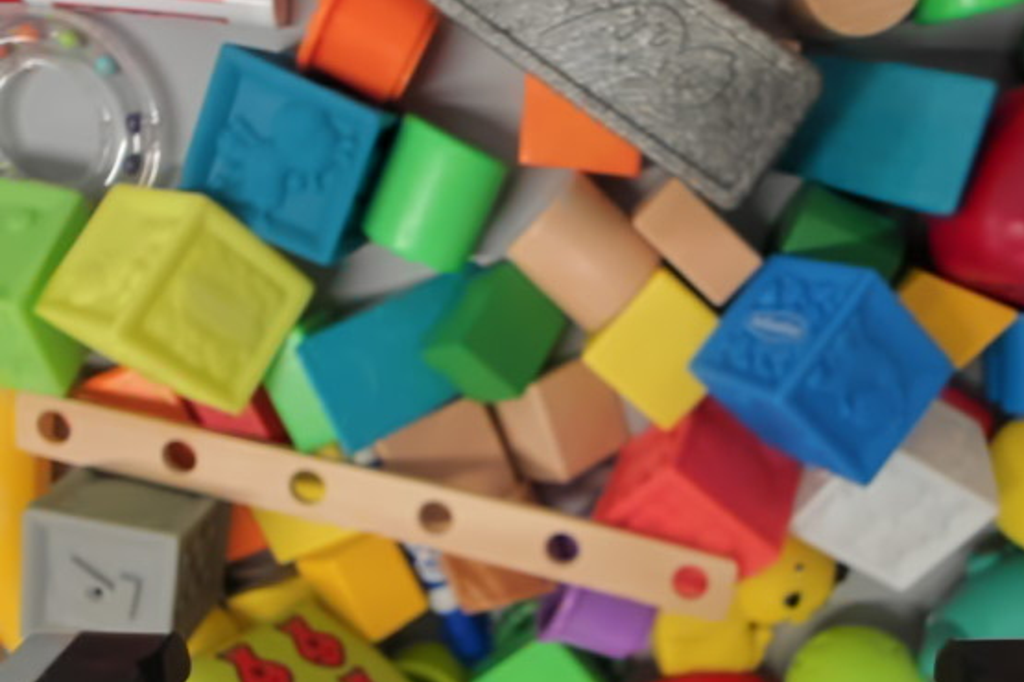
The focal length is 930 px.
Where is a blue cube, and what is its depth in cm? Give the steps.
Location: (818, 358)
Edge pixels: (742, 294), (911, 428)
Span in pixels = sqrt((911 - 742)^2 + (428 - 294)^2) = 216 px
True span ≈ 7.5 cm
Distance from the camera = focal length * true span / span in pixels = 930 * 7.5 / 216 = 32.3 cm
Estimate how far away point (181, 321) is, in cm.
30.9
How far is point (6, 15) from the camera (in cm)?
34.3
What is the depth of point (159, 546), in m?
0.333
